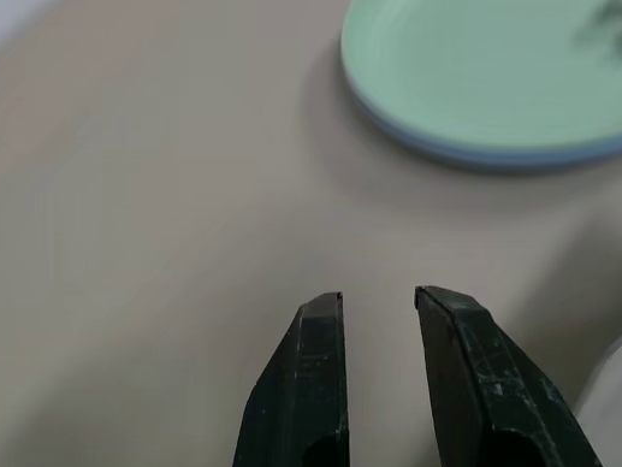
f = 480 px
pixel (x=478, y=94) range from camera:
24.5 cm
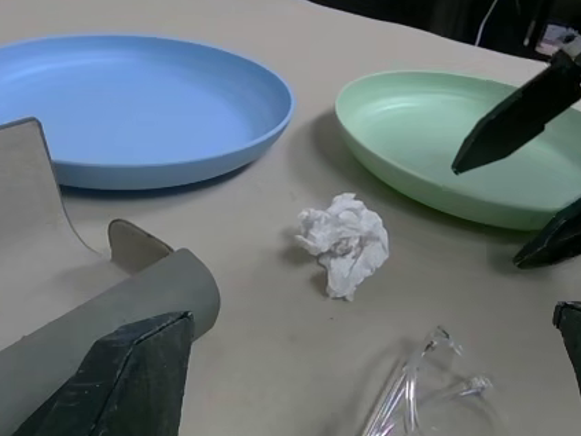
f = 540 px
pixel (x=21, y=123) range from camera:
19.7 cm
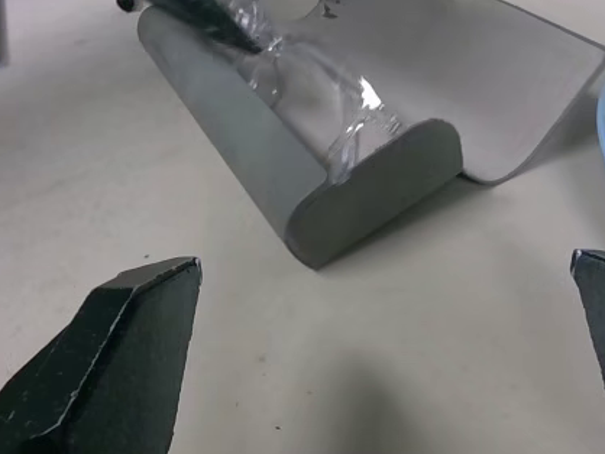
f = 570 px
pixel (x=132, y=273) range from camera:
9.1 cm
